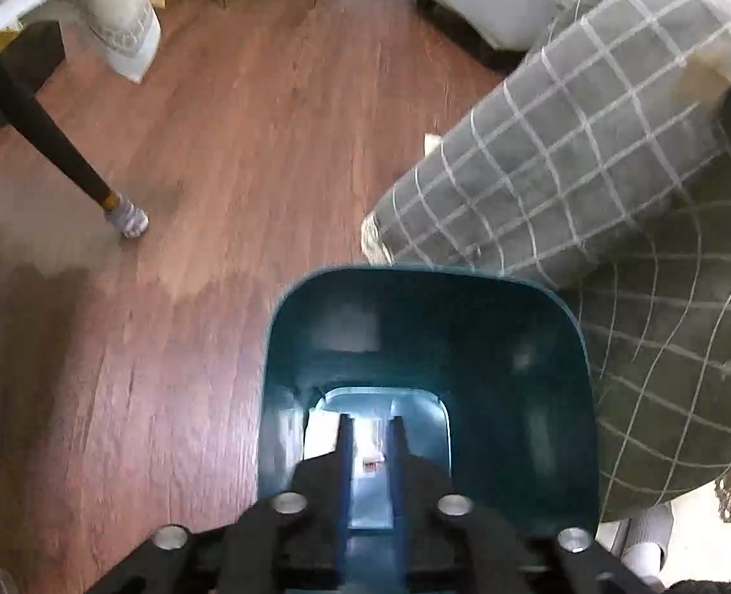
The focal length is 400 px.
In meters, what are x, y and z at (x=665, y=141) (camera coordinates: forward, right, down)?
(0.154, 0.161, -0.088)

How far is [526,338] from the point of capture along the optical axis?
308 mm

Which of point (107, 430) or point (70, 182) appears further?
point (70, 182)

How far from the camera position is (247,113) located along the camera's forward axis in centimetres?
72.4

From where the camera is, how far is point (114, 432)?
43.7 cm

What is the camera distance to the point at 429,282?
27.8 centimetres

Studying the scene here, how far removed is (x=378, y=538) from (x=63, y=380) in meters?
0.503

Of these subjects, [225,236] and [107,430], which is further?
[225,236]

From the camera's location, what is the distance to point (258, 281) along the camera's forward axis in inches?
22.21

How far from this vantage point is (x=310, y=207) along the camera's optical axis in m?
0.635

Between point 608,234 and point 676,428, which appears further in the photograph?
point 608,234

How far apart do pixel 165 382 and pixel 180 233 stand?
0.243 m

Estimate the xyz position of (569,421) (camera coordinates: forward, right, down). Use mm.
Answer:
(258, 154, 91)

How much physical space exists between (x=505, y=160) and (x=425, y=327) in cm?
16.0

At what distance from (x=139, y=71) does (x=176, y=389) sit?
1.316 feet

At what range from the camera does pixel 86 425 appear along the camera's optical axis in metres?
0.433

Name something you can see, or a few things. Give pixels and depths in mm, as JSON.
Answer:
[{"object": "wooden floor", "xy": [219, 161], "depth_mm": 659}, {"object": "teal bin", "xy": [525, 389], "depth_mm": 324}, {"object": "grey checked cloth", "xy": [660, 223], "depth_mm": 194}]

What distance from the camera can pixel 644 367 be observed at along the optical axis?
0.682 feet
